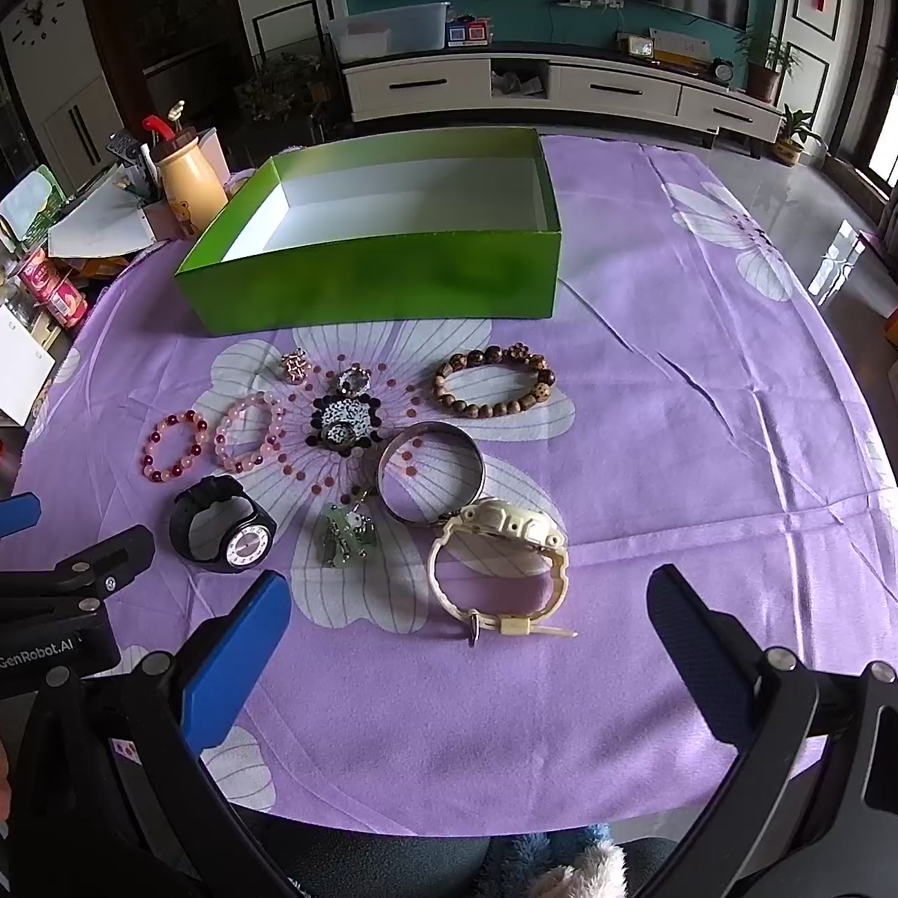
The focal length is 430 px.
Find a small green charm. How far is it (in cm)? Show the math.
Location: (349, 531)
Opposite edges: (349, 509), (350, 561)
Span in the image = √((350 - 349)² + (561 - 509)²) = 52 px
Real span ≈ 2.7 cm
Depth = focal length × real span / span in the image = 430 × 2.7 / 52 = 22.3 cm
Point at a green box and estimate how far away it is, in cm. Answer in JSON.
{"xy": [441, 222], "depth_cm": 35.1}
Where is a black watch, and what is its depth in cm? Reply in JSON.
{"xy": [245, 543], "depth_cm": 19.9}
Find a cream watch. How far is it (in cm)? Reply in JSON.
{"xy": [495, 519], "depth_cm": 18.0}
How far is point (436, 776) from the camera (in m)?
0.158
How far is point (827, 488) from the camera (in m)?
0.213
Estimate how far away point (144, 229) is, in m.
0.356
